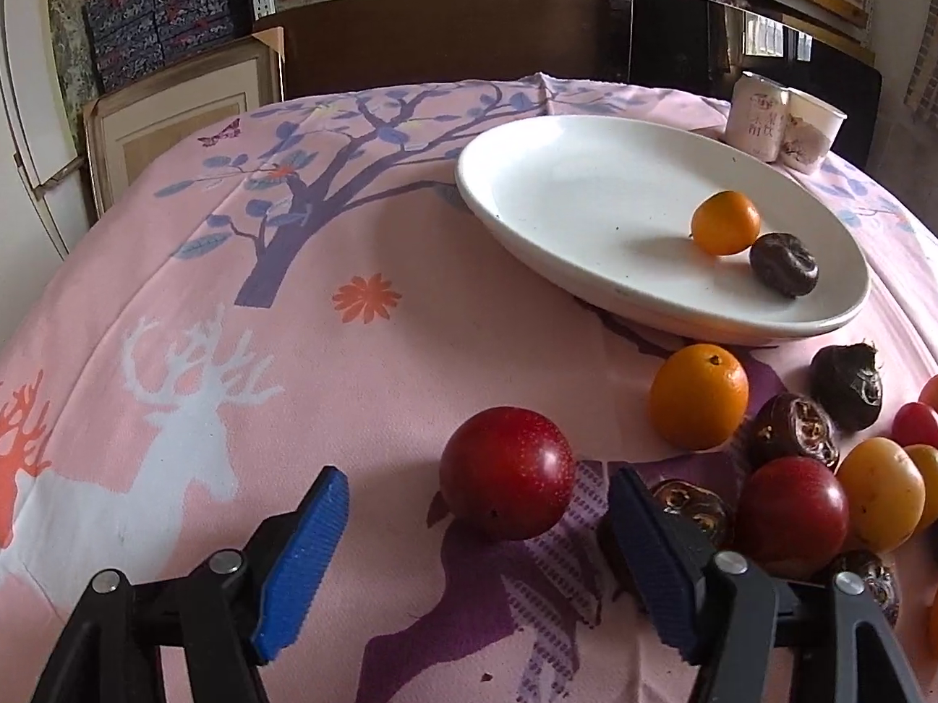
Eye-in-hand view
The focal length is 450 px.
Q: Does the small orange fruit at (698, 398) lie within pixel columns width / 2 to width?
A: Yes.
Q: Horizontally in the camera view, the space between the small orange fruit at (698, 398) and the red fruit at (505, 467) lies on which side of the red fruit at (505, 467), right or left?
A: Right.
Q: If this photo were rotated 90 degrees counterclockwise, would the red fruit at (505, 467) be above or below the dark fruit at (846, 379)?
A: Below.
